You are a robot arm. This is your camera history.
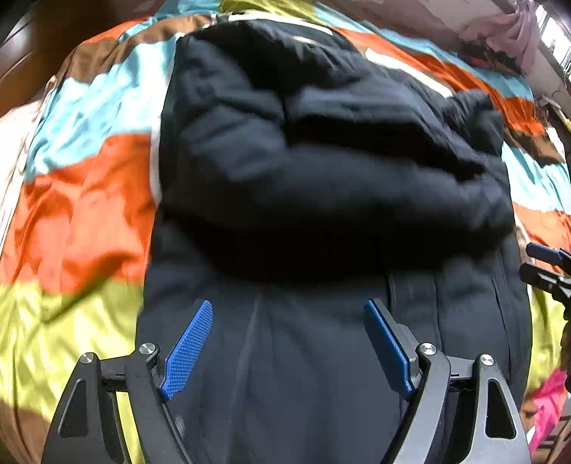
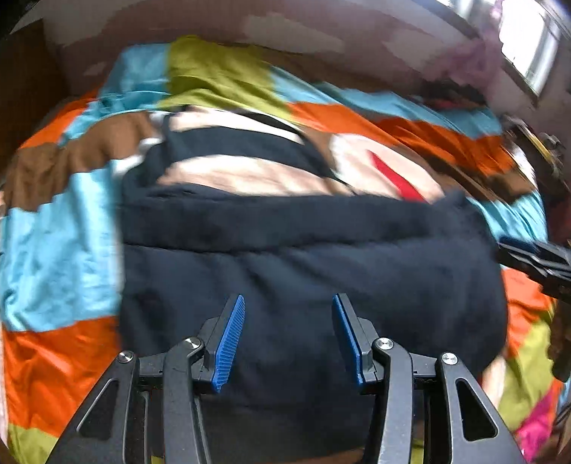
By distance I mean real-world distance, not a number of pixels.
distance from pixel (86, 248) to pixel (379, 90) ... 39in
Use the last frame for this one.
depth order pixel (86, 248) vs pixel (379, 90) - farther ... Pixel (379, 90)
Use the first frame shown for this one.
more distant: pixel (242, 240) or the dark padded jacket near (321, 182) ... Pixel (242, 240)
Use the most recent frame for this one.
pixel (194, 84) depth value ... 19in
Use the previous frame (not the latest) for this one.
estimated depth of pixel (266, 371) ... 7in
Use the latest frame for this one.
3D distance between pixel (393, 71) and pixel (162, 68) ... 38in
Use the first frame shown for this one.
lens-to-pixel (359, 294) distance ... 9in
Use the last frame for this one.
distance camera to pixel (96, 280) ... 9in
